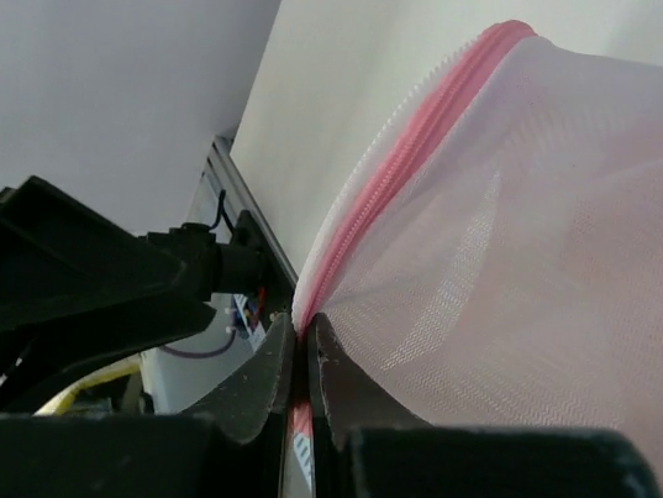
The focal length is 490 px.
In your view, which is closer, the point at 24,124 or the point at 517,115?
the point at 517,115

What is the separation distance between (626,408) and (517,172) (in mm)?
121

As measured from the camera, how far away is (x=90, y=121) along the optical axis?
0.72 meters

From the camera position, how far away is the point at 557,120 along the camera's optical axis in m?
0.19

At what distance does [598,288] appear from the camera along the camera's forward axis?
224mm

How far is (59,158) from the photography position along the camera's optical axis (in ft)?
2.42

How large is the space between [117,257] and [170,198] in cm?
69.7

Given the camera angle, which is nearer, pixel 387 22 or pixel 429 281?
pixel 429 281

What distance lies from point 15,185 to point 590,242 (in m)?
0.80

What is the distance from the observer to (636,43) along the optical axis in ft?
0.88

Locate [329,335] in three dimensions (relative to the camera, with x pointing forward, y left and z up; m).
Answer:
(0.119, 0.001, -0.021)

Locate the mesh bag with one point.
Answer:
(538, 266)

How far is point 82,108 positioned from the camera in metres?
0.71

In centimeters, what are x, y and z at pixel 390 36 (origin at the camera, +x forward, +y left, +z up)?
(45.1, -5.5, 19.7)

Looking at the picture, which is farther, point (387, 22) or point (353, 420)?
point (387, 22)

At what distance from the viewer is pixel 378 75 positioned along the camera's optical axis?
1.515ft

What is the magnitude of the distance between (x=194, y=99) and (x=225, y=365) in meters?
0.42

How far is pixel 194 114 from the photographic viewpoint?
785 mm
